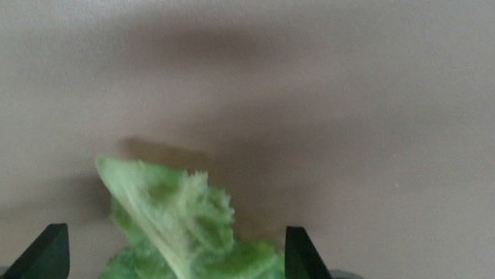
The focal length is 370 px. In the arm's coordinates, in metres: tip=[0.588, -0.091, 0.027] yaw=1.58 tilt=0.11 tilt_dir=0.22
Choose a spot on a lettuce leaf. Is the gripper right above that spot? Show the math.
Lettuce leaf: pixel (184, 275)
Going straight down, the gripper lands at: (180, 225)
Gap right in the picture ≈ 0.001 m
Gap up in the picture ≈ -0.029 m
Picture right, in the arm's axes = (cos(yaw), sin(yaw)) = (cos(1.58), sin(1.58)) = (-0.009, 1.000)
Picture up, in the arm's axes = (-sin(yaw), cos(yaw)) = (-1.000, -0.009)
Move = gap right × picture right + gap up × picture up = 0.001 × (-0.009, 1.000) + (-0.029) × (-1.000, -0.009) = (0.029, 0.001) m
New position = tip + move = (0.588, -0.091) + (0.029, 0.001) = (0.617, -0.090) m
Length of the move = √(0.029² + 0.001²) = 0.029 m
Lined up (within 0.02 m)? 0.029 ≥ 0.02, so no
